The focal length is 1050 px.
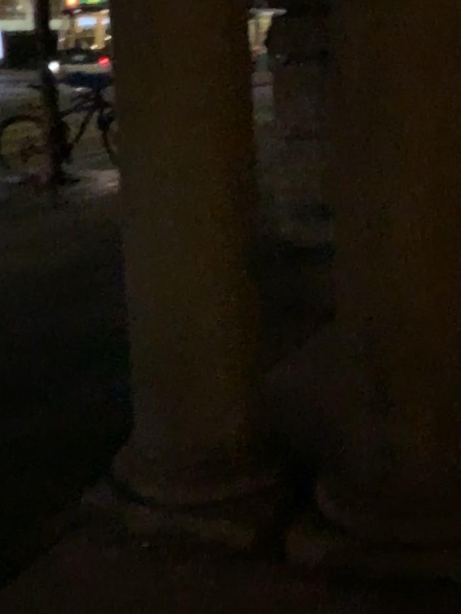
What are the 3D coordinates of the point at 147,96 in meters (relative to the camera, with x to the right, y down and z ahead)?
(-0.23, -0.60, 2.94)

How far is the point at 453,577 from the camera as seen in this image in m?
2.79

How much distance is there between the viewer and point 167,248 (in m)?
3.02

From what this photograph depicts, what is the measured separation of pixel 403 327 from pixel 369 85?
25.0 inches

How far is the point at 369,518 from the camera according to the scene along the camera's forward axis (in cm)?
298

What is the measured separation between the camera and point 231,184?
9.61ft

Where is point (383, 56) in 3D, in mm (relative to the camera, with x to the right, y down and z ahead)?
(389, -634, 2621)

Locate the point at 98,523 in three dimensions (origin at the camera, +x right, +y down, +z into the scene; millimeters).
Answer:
(-395, 646, 3219)

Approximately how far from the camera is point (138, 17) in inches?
114

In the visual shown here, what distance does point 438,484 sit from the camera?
2.86 m

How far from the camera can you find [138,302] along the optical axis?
123 inches

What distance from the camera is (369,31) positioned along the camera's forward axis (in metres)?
2.64

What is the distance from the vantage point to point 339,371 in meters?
4.27
